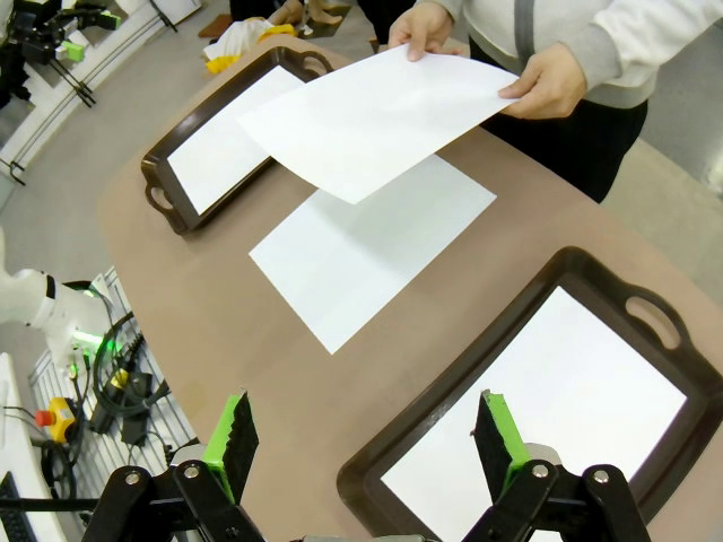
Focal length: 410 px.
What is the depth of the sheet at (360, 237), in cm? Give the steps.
Real size ≈ 29.2 cm
Opposite edges: (289, 304), (443, 161)
Apparent size = √((443 − 289)² + (304 − 161)²) = 210 px
Distance = focal length × real size / apparent size = 410 × 29.2 / 210 = 57.0 cm
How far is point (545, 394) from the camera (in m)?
0.40
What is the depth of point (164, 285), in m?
0.61
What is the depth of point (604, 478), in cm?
8.0
